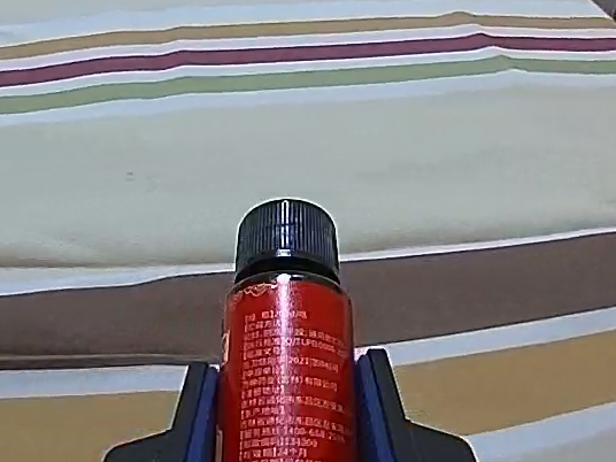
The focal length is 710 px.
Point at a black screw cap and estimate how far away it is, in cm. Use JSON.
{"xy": [287, 240], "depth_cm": 12.2}
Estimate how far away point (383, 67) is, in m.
0.283
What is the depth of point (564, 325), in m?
0.193
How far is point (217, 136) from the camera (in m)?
0.247
